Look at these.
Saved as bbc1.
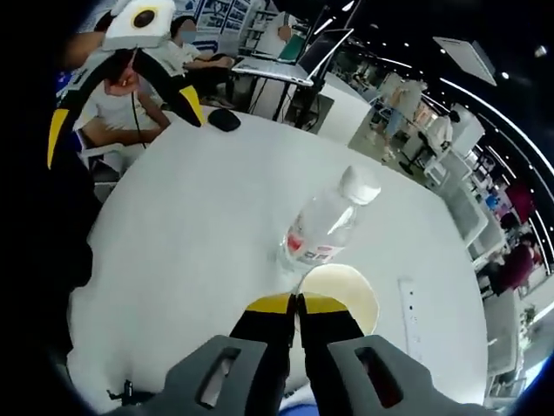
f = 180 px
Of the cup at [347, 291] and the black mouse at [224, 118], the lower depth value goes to the cup.
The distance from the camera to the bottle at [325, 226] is 16.3 centimeters.
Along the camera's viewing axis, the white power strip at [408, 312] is 25.4 centimeters out.
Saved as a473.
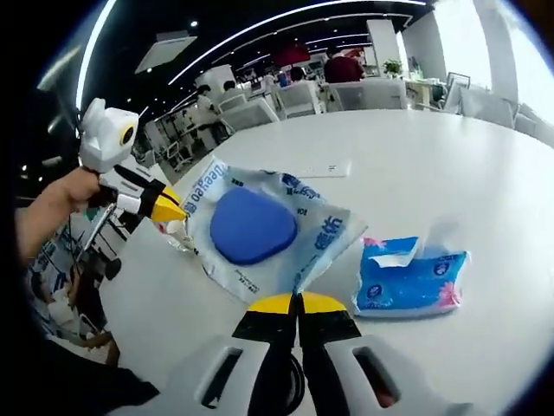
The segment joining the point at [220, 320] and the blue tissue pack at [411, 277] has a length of 25.8 centimeters.
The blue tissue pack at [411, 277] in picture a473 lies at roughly 16.5 centimeters from the camera.
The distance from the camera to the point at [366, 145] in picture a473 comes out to 48.3 centimeters.
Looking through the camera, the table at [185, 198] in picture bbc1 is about 28.1 centimeters away.
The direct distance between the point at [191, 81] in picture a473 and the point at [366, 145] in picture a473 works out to 580.2 centimeters.
